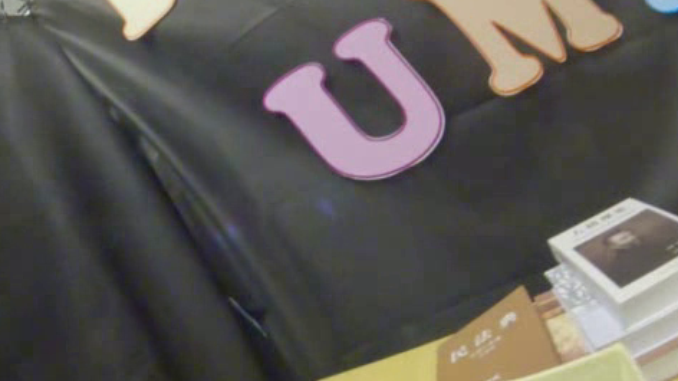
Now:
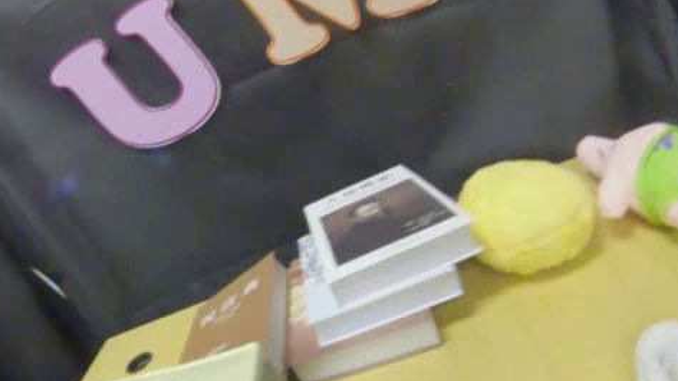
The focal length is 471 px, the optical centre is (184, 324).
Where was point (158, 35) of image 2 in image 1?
[379, 61]
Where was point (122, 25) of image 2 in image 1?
[341, 49]
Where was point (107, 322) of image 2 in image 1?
[314, 365]
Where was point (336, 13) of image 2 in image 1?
[545, 46]
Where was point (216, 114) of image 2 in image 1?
[439, 145]
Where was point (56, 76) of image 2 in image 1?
[270, 100]
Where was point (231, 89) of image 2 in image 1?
[455, 120]
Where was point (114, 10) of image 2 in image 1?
[330, 33]
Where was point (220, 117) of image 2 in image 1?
[443, 149]
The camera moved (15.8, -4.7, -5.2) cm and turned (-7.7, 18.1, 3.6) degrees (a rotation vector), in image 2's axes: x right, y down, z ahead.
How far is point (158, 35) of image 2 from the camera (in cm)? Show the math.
Same point in image 1: (379, 61)
Lens distortion: too large to triangulate
Depth: about 77.4 cm
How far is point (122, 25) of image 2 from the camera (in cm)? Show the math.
Same point in image 1: (341, 49)
Lens distortion: too large to triangulate
Depth: about 77.4 cm
